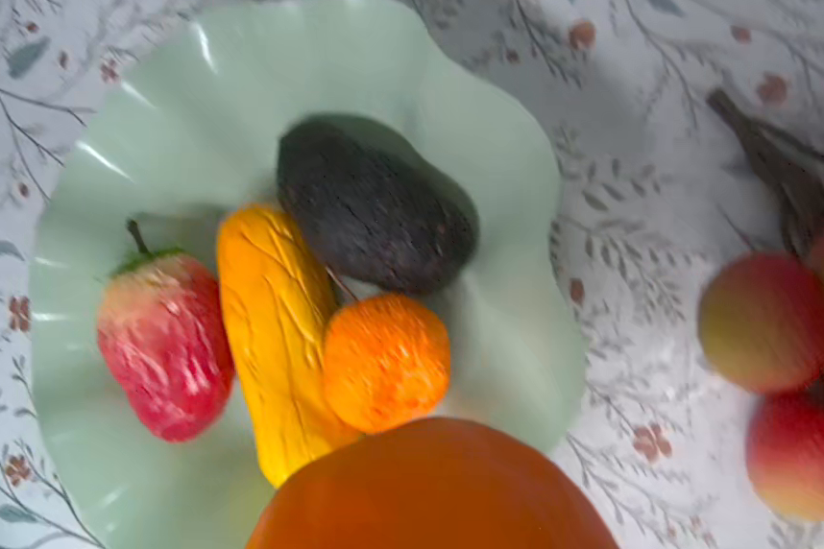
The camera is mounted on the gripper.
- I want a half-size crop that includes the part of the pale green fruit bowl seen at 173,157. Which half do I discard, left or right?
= right
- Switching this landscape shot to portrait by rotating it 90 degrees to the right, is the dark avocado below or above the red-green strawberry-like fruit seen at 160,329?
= below
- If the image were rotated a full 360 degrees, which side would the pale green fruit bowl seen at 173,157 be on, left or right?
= left
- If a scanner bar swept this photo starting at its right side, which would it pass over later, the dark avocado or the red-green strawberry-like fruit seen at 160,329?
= the red-green strawberry-like fruit
